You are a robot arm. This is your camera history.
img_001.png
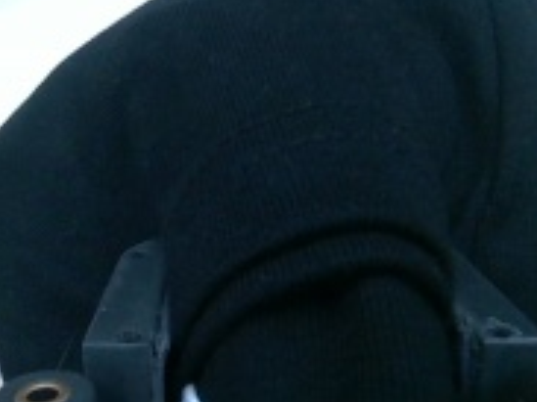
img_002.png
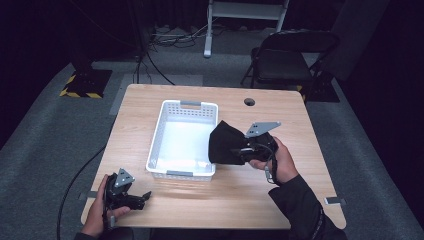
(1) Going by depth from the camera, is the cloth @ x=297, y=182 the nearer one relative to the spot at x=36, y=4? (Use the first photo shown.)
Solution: yes
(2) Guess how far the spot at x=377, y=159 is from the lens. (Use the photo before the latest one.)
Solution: Close to 8.3 cm.
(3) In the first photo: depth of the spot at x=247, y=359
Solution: Looks like 7.2 cm.
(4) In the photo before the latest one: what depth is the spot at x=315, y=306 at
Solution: I'd say 7.4 cm.
